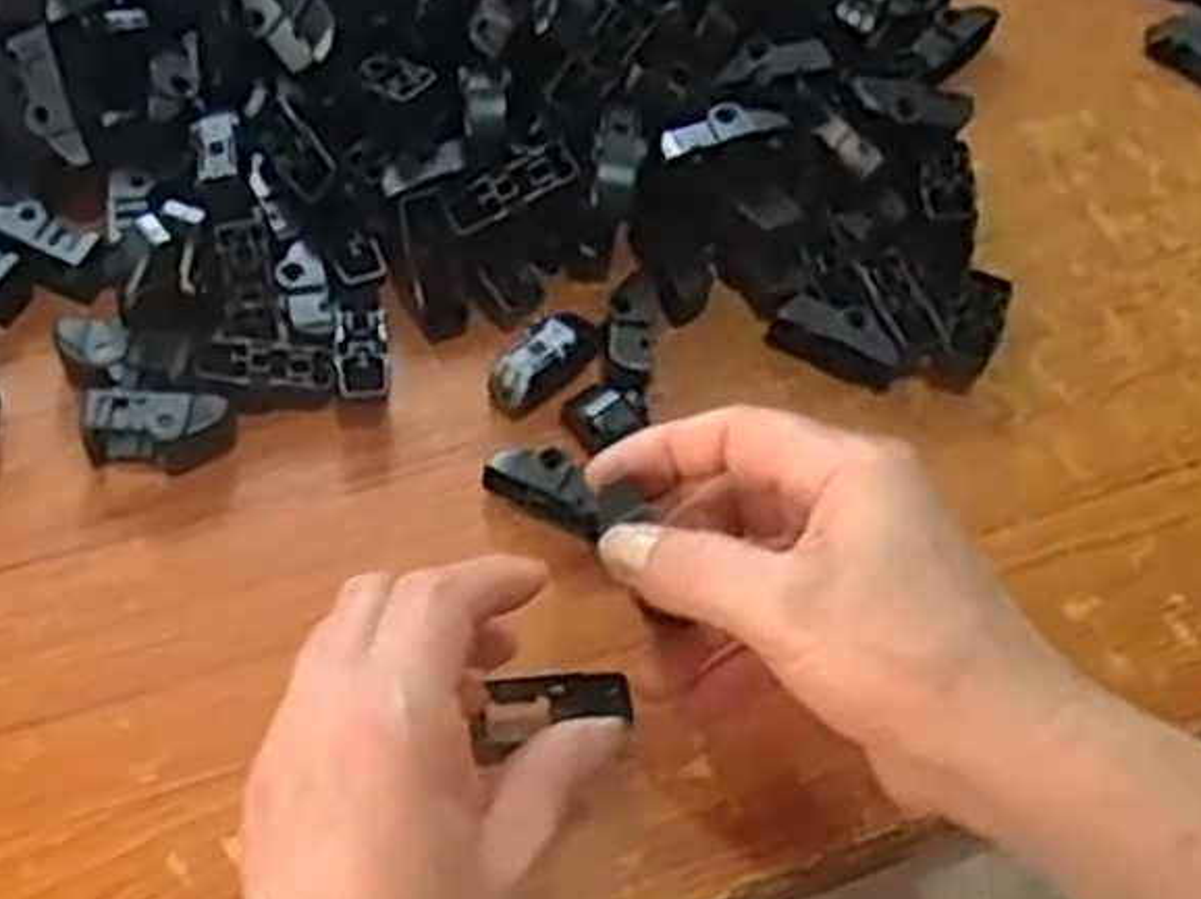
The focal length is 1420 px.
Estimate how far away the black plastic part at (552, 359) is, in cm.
50.4
